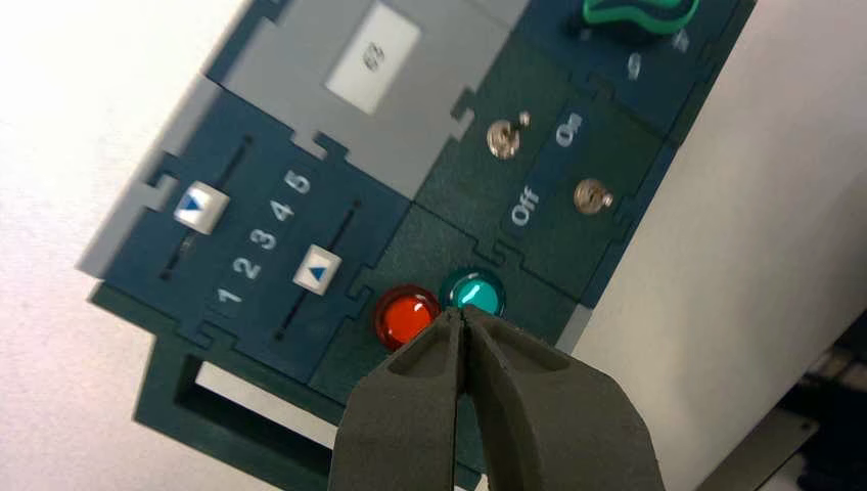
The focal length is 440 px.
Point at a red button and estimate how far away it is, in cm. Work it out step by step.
Position in the image: (407, 306)
Opposite edges: (378, 337), (424, 291)
Size in the image = sqrt((424 - 378)^2 + (337 - 291)^2) = 65 px
Actual size: about 3.1 cm
Depth = focal length * actual size / size in the image = 440 * 3.1 / 65 = 21.0 cm
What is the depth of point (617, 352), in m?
0.329
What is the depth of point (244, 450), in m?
0.204
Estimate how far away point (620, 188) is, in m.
0.233
